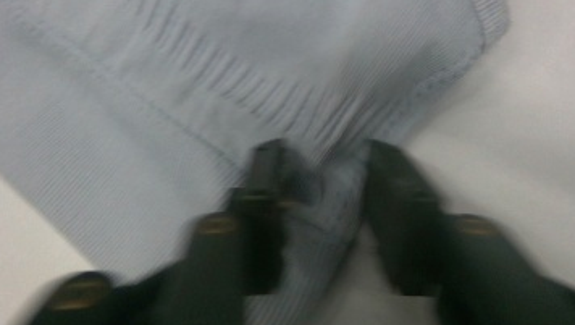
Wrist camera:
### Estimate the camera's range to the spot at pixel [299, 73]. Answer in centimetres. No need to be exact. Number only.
10

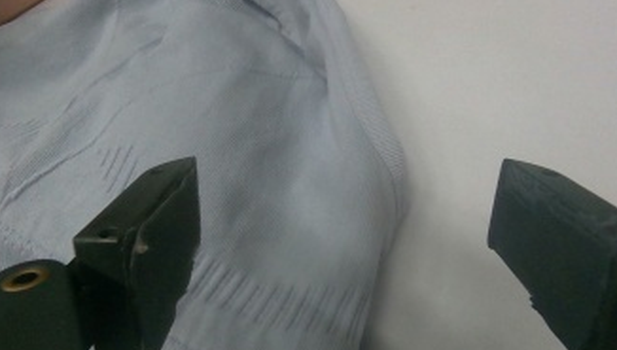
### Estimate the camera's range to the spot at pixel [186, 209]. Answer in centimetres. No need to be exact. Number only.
9

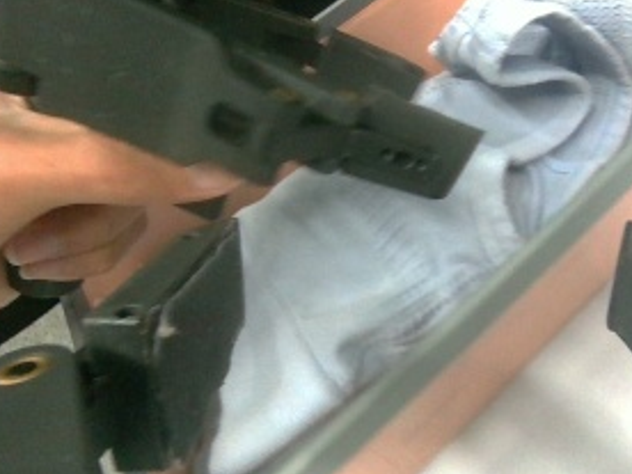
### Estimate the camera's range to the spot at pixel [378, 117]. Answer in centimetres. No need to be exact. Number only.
13

